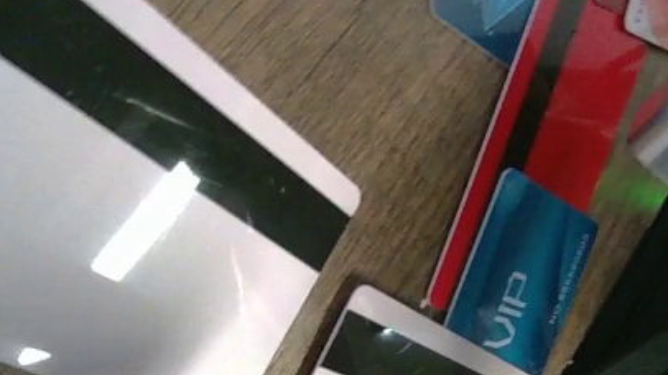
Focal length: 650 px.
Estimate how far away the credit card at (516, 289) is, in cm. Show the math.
Real size ≈ 4.3 cm
Edge pixels: (493, 351), (553, 196)
Apparent size = √((553 − 493)² + (351 − 196)²) = 166 px
Distance from the camera = focal length × real size / apparent size = 650 × 4.3 / 166 = 16.8 cm
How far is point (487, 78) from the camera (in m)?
0.141
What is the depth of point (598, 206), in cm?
18.5
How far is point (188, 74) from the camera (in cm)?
9.7
